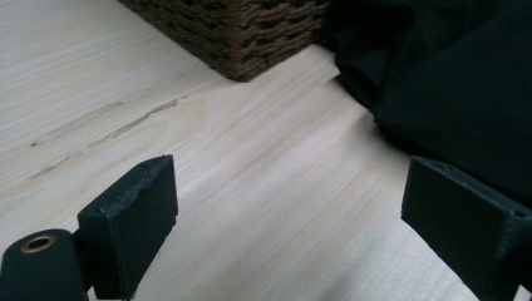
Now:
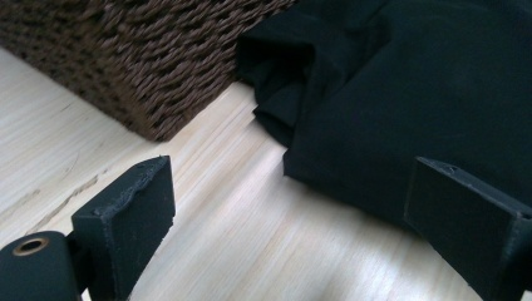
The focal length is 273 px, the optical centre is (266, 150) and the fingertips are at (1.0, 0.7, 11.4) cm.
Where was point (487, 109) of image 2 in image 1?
out of view
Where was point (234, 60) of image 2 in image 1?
[322, 19]
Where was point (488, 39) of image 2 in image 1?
out of view
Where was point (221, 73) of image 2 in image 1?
[308, 29]
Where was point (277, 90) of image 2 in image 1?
[365, 52]
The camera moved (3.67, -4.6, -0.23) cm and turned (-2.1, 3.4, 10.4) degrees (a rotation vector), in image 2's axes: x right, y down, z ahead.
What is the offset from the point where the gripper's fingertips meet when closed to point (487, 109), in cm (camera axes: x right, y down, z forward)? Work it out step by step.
Match in image 1: out of view, so can't triangulate
Estimated depth ≈ 15.7 cm
Right of the camera ≈ 12.9 cm
Down from the camera ≈ -2.4 cm
From the fingertips = (right, down, depth) - fingertips = (12.9, -2.4, 15.7) - (1.0, 0.7, 11.4) = (11.9, -3.1, 4.3) cm
Is that point where the fingertips would close? no
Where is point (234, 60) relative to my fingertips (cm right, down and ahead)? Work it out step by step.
Match in image 1: (322, 19)
Lens distortion: small
Without the rotation = (322, 19) rotated by (2.1, -3.4, -10.4) degrees = (281, 1)
Parallax in y = 1 - 60 = -59 px
Pixels from centre = 1 - 150 = -149 px
Depth = (focal length * move down - pixels from centre * move ahead) / parallax = (273 * (-4.6) - (-149) * (-0.23)) / (-59) = (-1255.8 - 34.27) / (-59) = -1290.07 / (-59) = 21.9 cm
Right of the camera = (x - centre x) * depth / focal length = (234 - 266) * 21.9 / 273 = -2.6 cm
Down from the camera = (y - centre y) * depth / focal length = (60 - 150) * 21.9 / 273 = -7.2 cm
From the fingertips = (right, down, depth) - fingertips = (-2.6, -7.2, 21.9) - (1.0, 0.7, 11.4) = (-3.6, -7.9, 10.5) cm
Is that point where the fingertips would close? no
